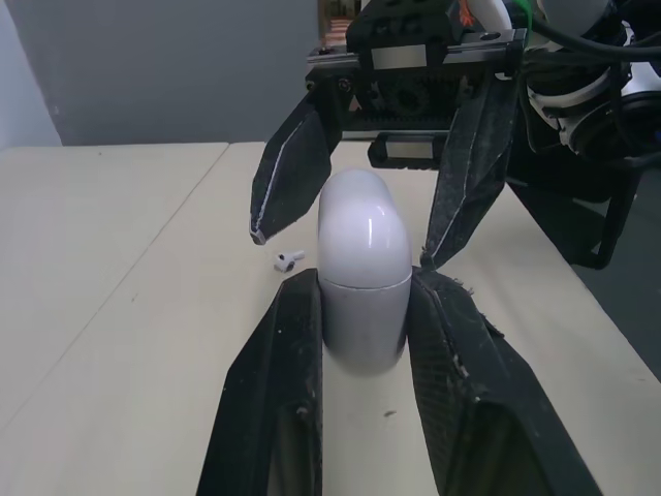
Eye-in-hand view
- What's the camera depth reading for the case at 358,269?
- ~8.0 centimetres
- How far is the spot at pixel 462,241 from me, looking through this camera?
- ~10.1 centimetres
- For my depth test, please say which of the spot at pixel 603,80 and the spot at pixel 510,279 is the farther object.
- the spot at pixel 510,279
- Give me the range from the camera to the spot at pixel 341,320.
- ~8.4 centimetres
- Estimate depth: the spot at pixel 448,369.
- ~6.4 centimetres
- What distance is there between the case at 358,269 and the spot at pixel 510,279?
- ~29.4 centimetres
